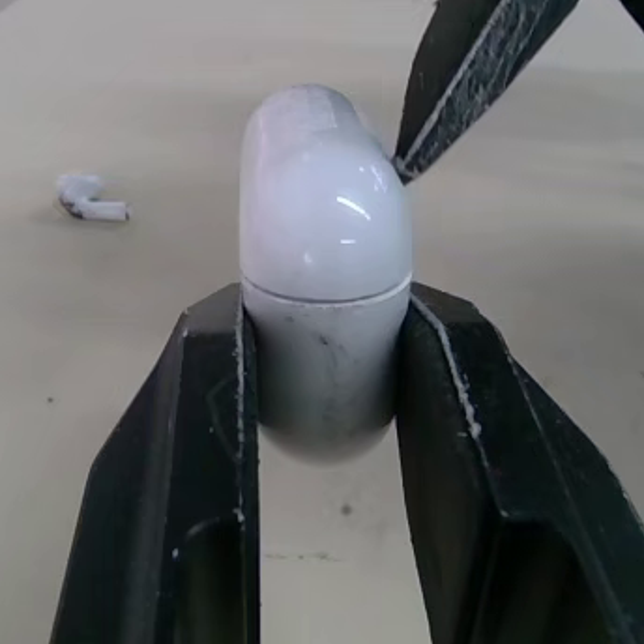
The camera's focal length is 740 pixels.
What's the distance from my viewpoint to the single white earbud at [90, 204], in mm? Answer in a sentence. Along the camera's viewing axis, the single white earbud at [90, 204] is 260 mm out.
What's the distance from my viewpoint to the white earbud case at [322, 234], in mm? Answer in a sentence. Along the camera's viewing axis, the white earbud case at [322, 234] is 78 mm out.
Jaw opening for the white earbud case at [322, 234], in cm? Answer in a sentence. Side to side, the width of the white earbud case at [322, 234] is about 1.9 cm.
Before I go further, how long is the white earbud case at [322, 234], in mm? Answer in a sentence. The estimate for the length of the white earbud case at [322, 234] is 47 mm.
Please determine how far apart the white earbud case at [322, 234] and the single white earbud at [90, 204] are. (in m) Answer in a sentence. Going straight from the white earbud case at [322, 234] to the single white earbud at [90, 204] covers 0.195 m.
